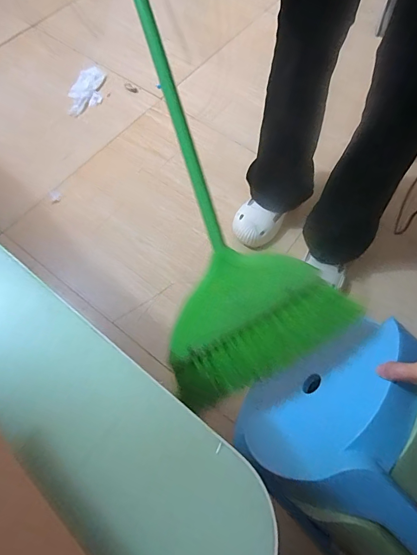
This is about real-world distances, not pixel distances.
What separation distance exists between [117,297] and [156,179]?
0.35 m

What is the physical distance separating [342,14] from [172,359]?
57.2cm

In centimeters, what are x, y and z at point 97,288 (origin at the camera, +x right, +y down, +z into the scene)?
(-26.0, 2.0, 89.3)

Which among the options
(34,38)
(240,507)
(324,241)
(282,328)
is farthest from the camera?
(34,38)

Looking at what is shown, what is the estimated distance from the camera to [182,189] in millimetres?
994

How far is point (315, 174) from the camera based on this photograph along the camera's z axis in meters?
0.87

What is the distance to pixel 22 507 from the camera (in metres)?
0.25

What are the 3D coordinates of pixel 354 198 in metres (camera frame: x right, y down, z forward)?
(0.269, -0.148, 0.658)

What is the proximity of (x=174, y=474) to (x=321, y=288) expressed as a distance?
0.26m

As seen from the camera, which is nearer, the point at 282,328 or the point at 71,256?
the point at 282,328

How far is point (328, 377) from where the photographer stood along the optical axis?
525mm

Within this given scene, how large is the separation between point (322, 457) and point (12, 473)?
326 mm

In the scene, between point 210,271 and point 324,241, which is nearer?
point 210,271

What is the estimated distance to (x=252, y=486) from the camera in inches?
11.54

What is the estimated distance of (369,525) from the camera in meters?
0.43

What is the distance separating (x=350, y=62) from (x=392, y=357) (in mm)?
679

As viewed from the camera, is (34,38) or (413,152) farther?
(34,38)

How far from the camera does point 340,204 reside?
67.0 cm

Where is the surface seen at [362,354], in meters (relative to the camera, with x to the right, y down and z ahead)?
(0.208, 0.101, 0.504)

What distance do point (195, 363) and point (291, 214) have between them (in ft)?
1.75

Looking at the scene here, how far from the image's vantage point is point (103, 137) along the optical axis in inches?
42.23

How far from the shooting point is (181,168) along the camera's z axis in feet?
3.36

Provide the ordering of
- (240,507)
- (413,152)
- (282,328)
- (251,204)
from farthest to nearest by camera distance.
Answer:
(251,204) → (413,152) → (282,328) → (240,507)
